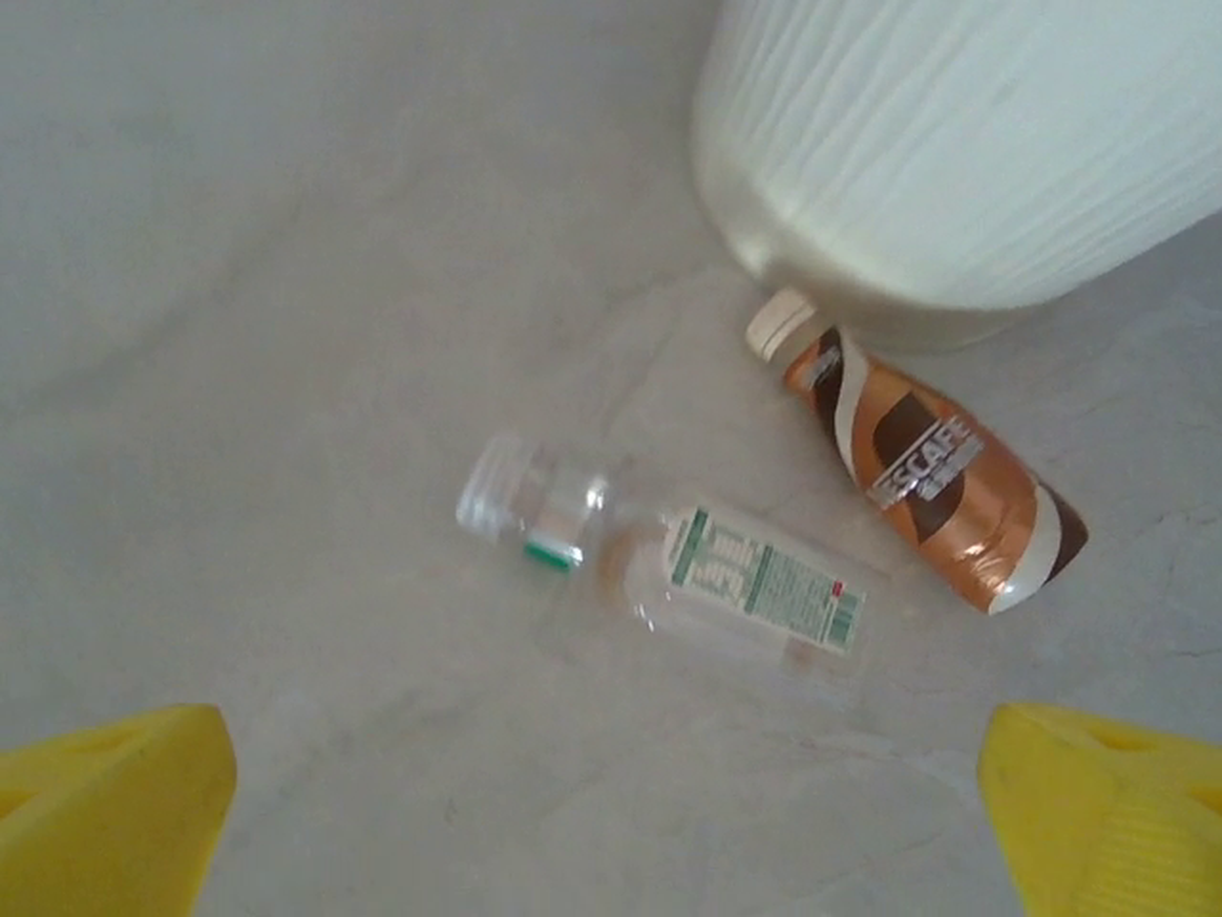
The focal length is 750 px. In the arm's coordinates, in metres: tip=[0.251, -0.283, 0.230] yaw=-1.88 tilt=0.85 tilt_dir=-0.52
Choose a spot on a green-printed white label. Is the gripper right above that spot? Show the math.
Green-printed white label: at (722, 564)
Spot straight below the gripper: (472, 749)
Error right in the picture ~ 0.078 m
Error up in the picture ~ 0.061 m
Picture right, in the arm's axes = (cos(yaw), sin(yaw)) = (cos(-1.88), sin(-1.88)) = (-0.304, -0.953)
Picture up, in the arm's axes = (-sin(yaw), cos(yaw)) = (0.953, -0.304)
Move = error right * picture right + error up * picture up = 0.078 * (-0.304, -0.953) + 0.061 * (0.953, -0.304) = (0.034, -0.093) m
Target = tip + move = (0.251, -0.283) + (0.034, -0.093) = (0.285, -0.376) m
Distance to move = sqrt(0.034**2 + (-0.093)**2) = 0.099 m
Lined up (within 0.02 m)? 0.099 >= 0.02, so no
